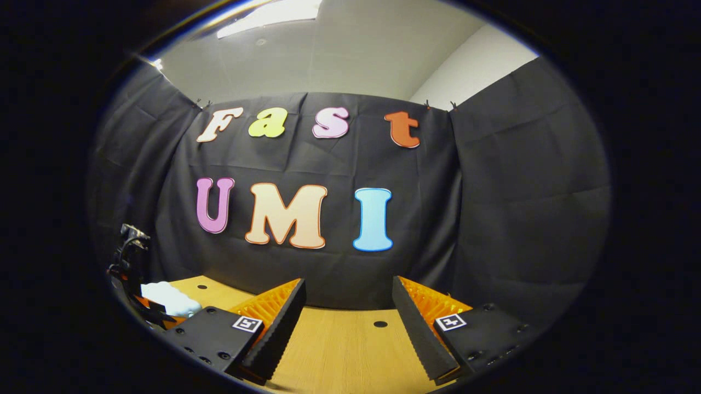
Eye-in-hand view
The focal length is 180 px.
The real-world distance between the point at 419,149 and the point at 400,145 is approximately 10.2 centimeters.
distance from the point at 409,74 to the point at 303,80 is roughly 136.9 centimeters
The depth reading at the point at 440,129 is 81.1 centimeters.
